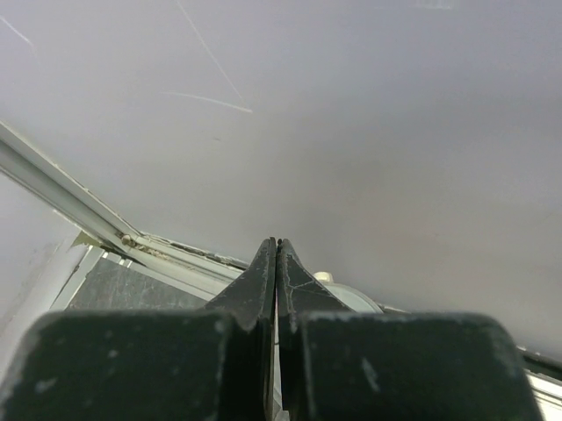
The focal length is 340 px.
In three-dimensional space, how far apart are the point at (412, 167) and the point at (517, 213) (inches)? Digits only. 2.0
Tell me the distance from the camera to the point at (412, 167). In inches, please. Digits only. 5.8
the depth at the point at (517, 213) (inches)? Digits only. 5.9
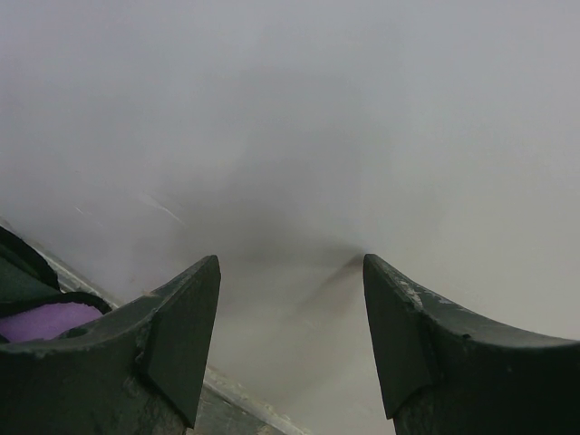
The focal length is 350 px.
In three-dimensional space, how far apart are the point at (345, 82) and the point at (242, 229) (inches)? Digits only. 3.3
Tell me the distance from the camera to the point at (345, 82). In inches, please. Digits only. 4.3
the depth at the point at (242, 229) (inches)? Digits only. 6.4
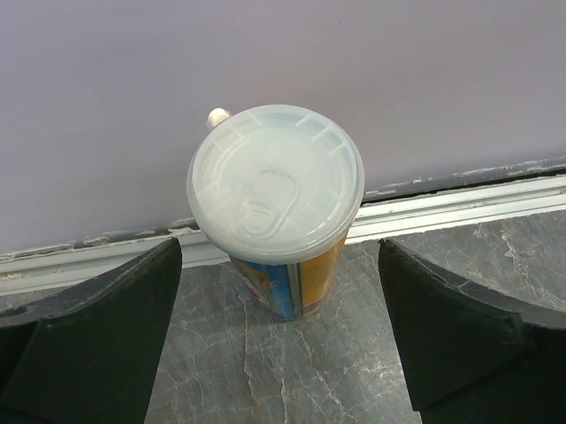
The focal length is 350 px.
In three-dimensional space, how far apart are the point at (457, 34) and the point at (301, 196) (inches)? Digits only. 5.7
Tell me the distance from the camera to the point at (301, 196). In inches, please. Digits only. 4.8
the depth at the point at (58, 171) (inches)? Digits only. 9.2
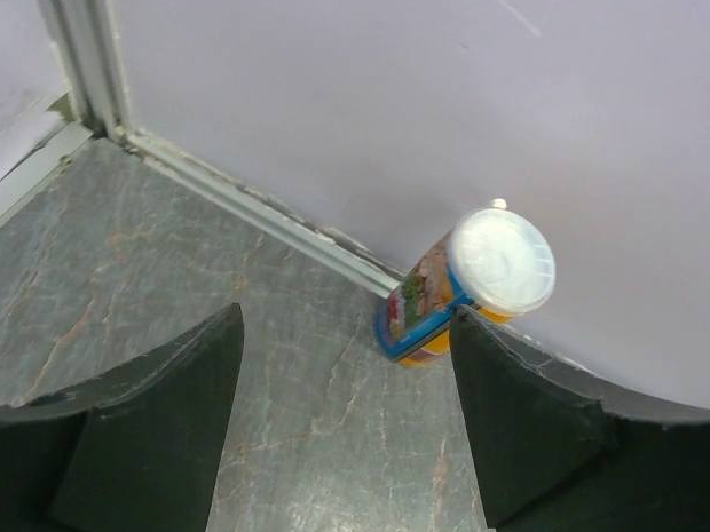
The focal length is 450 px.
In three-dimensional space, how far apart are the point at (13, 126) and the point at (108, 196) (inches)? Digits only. 3.3
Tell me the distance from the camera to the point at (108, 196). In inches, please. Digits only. 13.9
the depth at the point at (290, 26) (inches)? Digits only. 11.1
